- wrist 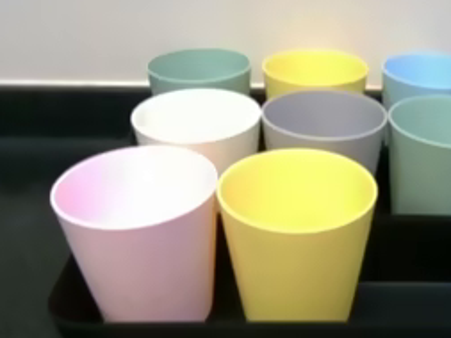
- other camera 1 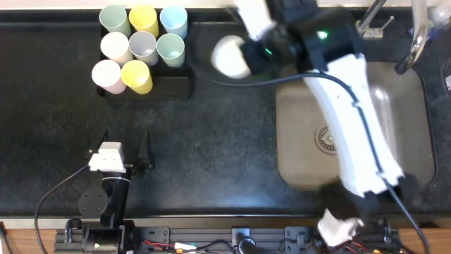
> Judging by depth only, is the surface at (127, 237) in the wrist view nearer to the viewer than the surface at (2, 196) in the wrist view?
yes
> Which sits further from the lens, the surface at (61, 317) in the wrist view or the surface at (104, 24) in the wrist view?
the surface at (104, 24) in the wrist view
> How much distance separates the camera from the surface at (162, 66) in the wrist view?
0.451 meters
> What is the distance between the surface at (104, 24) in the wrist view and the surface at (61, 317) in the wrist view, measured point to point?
0.278 meters
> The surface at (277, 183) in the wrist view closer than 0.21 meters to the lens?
no
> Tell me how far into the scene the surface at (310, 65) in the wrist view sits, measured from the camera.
0.427 meters
